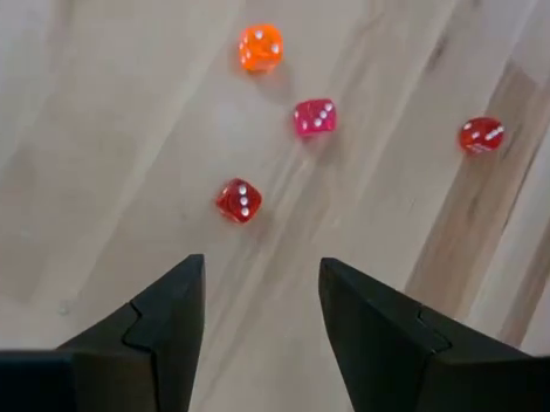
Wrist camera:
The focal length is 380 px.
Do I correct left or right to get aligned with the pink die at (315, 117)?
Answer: right
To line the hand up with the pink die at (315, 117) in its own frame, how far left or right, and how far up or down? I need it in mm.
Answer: right by 25, up by 39
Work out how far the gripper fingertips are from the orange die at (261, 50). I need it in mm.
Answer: 94
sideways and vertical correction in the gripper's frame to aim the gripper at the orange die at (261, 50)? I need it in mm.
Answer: right by 2, up by 65
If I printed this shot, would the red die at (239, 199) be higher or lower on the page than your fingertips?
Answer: Higher.
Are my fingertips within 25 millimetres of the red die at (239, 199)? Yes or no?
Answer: No.
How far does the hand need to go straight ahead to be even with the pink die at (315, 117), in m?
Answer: 0.07
